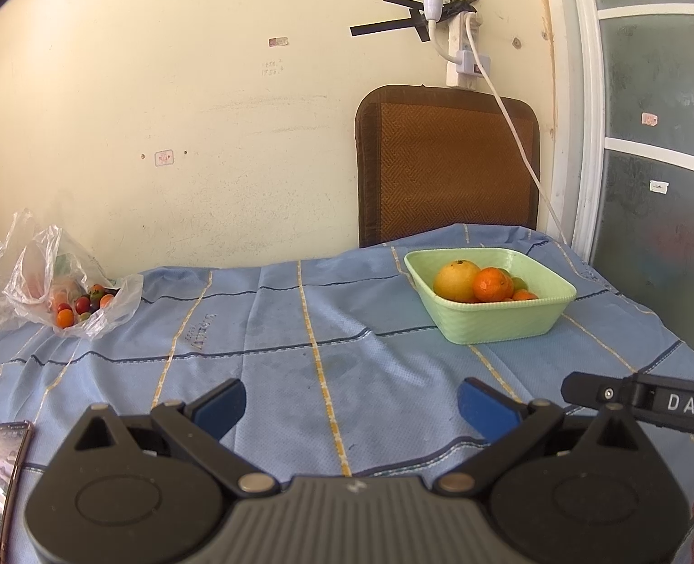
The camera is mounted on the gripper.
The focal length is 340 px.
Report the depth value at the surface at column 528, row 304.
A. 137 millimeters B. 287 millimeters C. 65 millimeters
B
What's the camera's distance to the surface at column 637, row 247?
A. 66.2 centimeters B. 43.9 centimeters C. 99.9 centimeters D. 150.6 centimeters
B
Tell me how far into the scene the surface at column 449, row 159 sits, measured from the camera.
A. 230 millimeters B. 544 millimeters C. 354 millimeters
B
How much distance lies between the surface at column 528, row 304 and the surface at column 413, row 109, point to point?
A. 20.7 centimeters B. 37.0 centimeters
B
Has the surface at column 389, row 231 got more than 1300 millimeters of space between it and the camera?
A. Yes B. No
B
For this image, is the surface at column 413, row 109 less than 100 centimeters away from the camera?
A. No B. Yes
B
